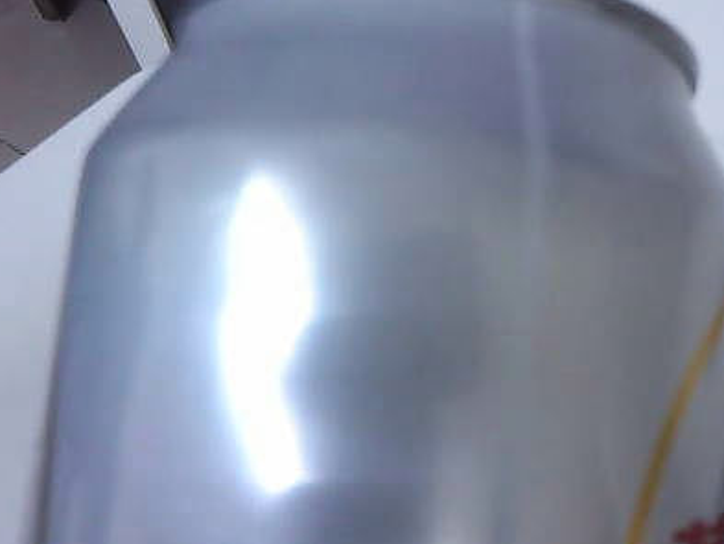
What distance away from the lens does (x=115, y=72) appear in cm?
175.9

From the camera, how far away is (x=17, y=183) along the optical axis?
0.64 metres

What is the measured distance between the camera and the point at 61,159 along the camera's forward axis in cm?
64.8

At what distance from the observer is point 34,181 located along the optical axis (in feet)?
2.10

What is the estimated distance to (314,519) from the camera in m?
0.07

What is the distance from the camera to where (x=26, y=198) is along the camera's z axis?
63.2cm

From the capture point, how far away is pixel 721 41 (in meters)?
0.36

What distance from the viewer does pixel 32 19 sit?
1898 millimetres

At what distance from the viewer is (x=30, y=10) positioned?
6.298 ft
